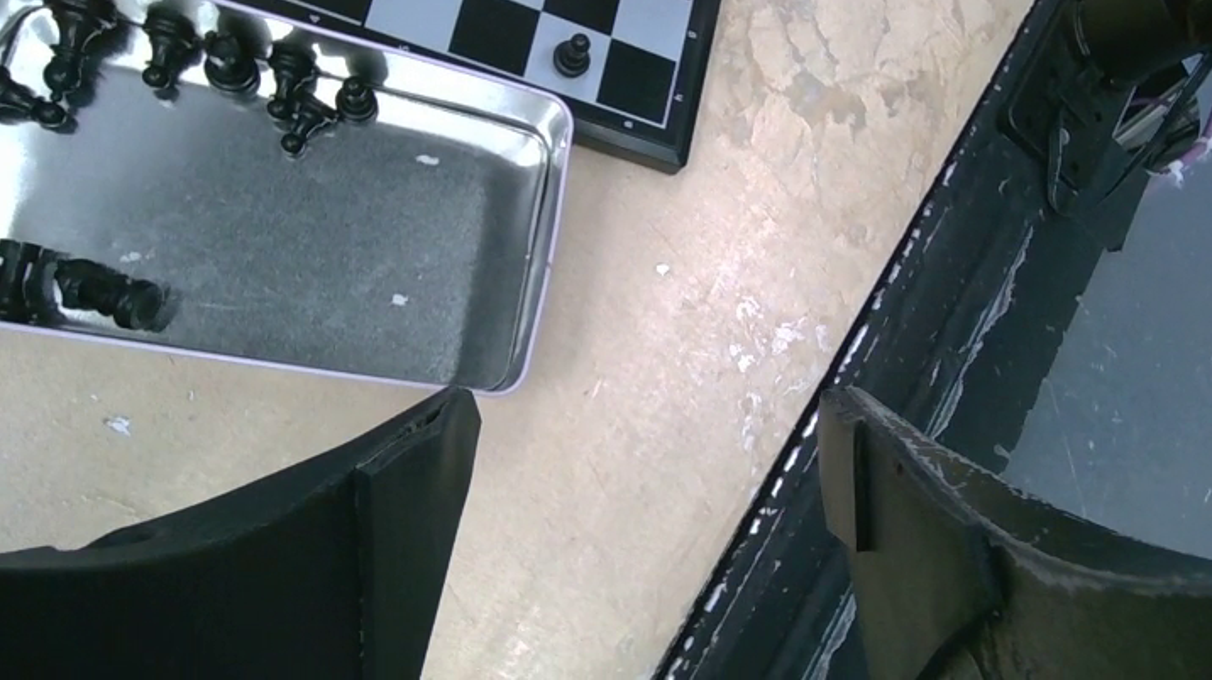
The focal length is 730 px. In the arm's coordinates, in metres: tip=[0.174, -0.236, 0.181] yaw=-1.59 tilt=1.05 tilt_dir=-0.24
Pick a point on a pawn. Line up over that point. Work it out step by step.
Pawn: at (168, 27)
Spot straight below the gripper: (530, 406)
Error right in the image ≈ -0.138 m
Error up in the image ≈ 0.131 m
Image right, in the arm's axes = (cos(yaw), sin(yaw)) = (cos(-1.59), sin(-1.59)) = (-0.019, -1.000)
Image up, in the arm's axes = (-sin(yaw), cos(yaw)) = (1.000, -0.019)
Move = error right * image right + error up * image up = -0.138 * (-0.019, -1.000) + 0.131 * (1.000, -0.019) = (0.134, 0.136) m
New position = tip + move = (0.174, -0.236) + (0.134, 0.136) = (0.308, -0.100) m
Length of the move = sqrt(0.134^2 + 0.136^2) = 0.191 m
Lined up to begin with (within 0.02 m)? 0.191 >= 0.02, so no
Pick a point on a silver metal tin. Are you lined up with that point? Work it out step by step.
Silver metal tin: at (347, 257)
Spot straight below the gripper: (530, 406)
Error right in the image ≈ -0.074 m
Error up in the image ≈ 0.057 m
Image right, in the arm's axes = (cos(yaw), sin(yaw)) = (cos(-1.59), sin(-1.59)) = (-0.019, -1.000)
Image up, in the arm's axes = (-sin(yaw), cos(yaw)) = (1.000, -0.019)
Move = error right * image right + error up * image up = -0.074 * (-0.019, -1.000) + 0.057 * (1.000, -0.019) = (0.058, 0.073) m
New position = tip + move = (0.174, -0.236) + (0.058, 0.073) = (0.232, -0.163) m
Length of the move = sqrt(0.058^2 + 0.073^2) = 0.093 m
Lined up (within 0.02 m)? 0.093 >= 0.02, so no
